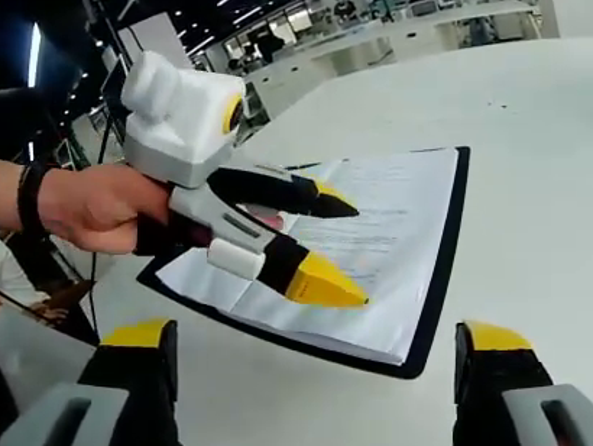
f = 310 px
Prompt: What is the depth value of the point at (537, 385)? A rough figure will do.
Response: roughly 0.07 m

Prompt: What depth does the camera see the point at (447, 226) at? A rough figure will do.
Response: roughly 0.28 m

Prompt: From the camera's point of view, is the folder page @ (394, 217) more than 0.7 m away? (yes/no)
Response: no

